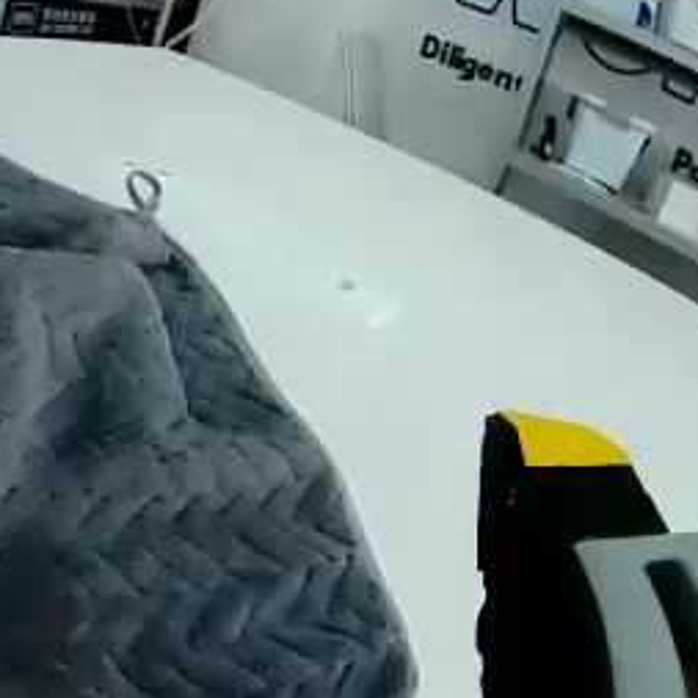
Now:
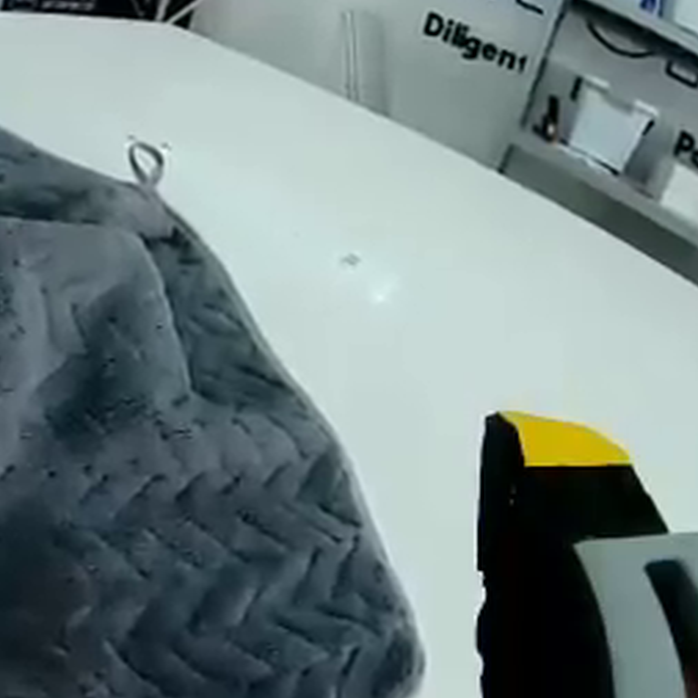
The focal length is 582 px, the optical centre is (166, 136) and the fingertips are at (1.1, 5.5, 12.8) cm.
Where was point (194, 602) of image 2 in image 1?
[191, 619]
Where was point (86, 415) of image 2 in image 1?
[86, 438]
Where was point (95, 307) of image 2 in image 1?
[93, 334]
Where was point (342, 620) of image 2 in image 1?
[336, 635]
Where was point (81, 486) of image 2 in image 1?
[81, 508]
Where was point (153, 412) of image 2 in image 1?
[150, 436]
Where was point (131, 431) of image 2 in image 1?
[129, 454]
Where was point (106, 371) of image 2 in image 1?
[105, 395]
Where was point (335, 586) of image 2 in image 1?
[330, 603]
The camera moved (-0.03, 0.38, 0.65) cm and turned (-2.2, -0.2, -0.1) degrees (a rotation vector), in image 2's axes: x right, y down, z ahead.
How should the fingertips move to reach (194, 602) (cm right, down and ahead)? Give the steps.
Match in image 1: (191, 619)
Lens distortion: too large to triangulate
Depth by eye ≈ 14.4 cm
Right of the camera ≈ 0.9 cm
Down from the camera ≈ 15.1 cm
Offset = (right, down, depth) − fingertips = (0.9, 15.1, 14.4) − (1.1, 5.5, 12.8) = (-0.2, 9.6, 1.6) cm
Would the fingertips close on that exact spot? no
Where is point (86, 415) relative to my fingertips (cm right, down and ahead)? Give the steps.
Match in image 1: (86, 438)
Lens distortion: too large to triangulate
Depth by eye ≈ 19.4 cm
Right of the camera ≈ -2.9 cm
Down from the camera ≈ 10.2 cm
Offset = (right, down, depth) − fingertips = (-2.9, 10.2, 19.4) − (1.1, 5.5, 12.8) = (-4.0, 4.7, 6.6) cm
Would the fingertips close on that exact spot? no
